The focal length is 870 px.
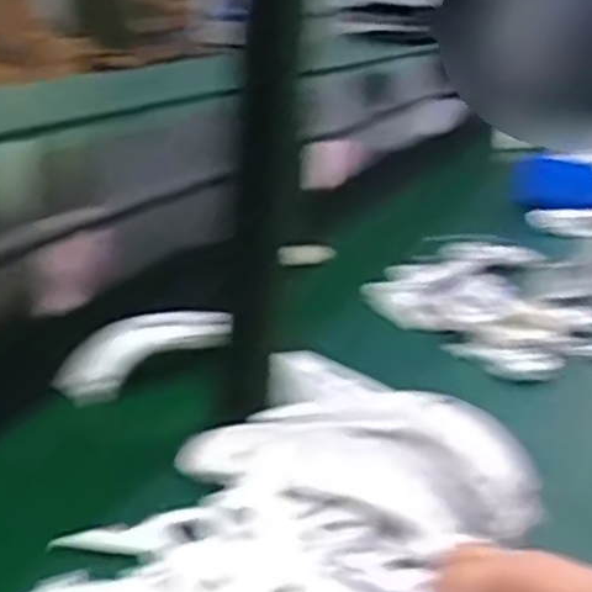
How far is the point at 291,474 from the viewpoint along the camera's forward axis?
62.6 centimetres

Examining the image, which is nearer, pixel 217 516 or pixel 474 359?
pixel 217 516

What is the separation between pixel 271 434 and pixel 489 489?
0.159m

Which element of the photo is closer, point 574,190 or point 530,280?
point 530,280

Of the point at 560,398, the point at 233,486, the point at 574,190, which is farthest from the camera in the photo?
the point at 574,190

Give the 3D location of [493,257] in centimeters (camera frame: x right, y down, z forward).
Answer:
(26.3, -5.2, 115.9)

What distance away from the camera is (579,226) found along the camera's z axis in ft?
4.530

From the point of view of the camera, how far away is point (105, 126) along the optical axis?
239.0cm

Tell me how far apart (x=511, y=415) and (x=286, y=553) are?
37.6 cm

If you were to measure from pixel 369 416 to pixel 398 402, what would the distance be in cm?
2.9

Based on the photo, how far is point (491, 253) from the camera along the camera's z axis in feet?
3.829

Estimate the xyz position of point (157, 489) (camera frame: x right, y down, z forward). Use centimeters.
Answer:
(-10.7, 14.9, 69.4)

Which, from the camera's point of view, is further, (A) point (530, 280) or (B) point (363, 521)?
(A) point (530, 280)

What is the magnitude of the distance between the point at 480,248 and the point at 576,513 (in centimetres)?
42.0

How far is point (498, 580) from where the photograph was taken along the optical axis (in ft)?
1.344

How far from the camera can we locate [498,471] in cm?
58.1

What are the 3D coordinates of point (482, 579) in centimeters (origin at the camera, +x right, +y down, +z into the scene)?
(8.5, 12.8, 41.1)

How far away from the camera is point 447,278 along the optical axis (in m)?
1.050

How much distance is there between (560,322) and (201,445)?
1.567ft

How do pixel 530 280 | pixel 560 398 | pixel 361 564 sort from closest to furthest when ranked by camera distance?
pixel 361 564 < pixel 560 398 < pixel 530 280

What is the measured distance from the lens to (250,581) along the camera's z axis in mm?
529

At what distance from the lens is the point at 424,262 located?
1.111 meters

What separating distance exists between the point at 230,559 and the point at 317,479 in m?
0.102
